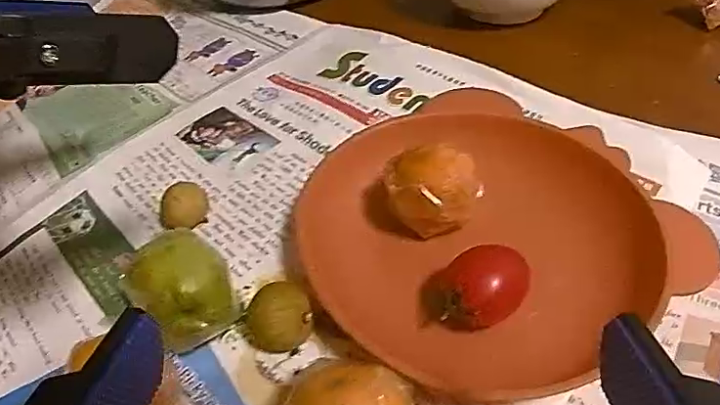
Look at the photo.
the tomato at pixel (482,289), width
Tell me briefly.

roughly 3.8 cm

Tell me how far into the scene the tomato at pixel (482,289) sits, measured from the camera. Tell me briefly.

It's 20.4 cm away.

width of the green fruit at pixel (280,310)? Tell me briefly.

My estimate is 2.5 cm.

